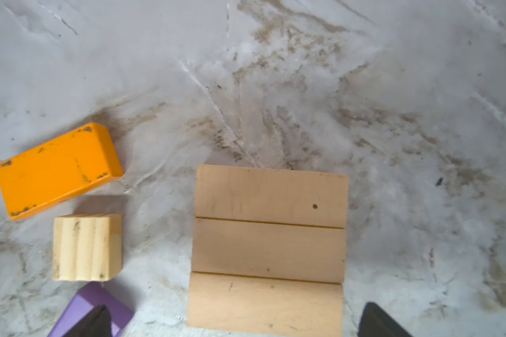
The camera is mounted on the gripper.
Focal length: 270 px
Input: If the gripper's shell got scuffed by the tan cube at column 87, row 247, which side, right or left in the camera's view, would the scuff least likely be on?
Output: Right.
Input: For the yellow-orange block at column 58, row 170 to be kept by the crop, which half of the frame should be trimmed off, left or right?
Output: Right.
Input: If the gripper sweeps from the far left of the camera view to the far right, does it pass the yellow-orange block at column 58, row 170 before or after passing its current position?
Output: Before.
